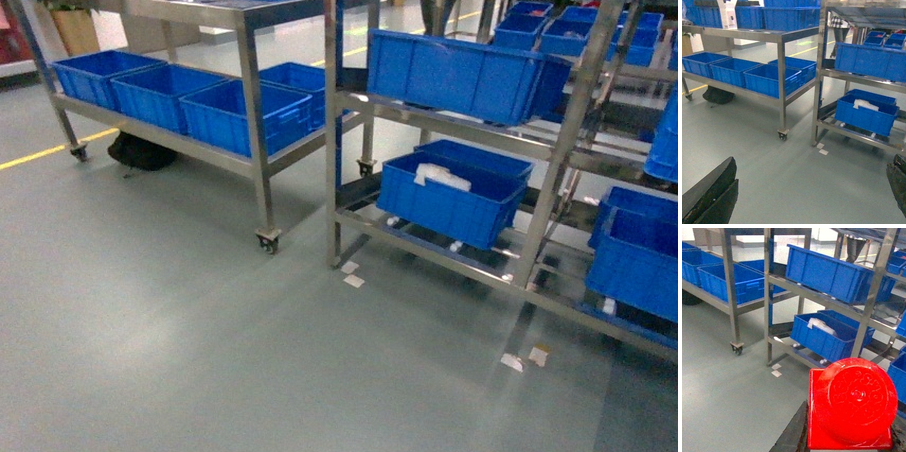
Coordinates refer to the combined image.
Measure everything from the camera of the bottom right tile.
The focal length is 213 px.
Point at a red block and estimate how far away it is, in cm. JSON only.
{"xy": [853, 403], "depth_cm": 7.1}
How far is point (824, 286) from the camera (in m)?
1.09
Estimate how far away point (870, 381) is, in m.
0.07
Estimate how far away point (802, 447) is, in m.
0.08
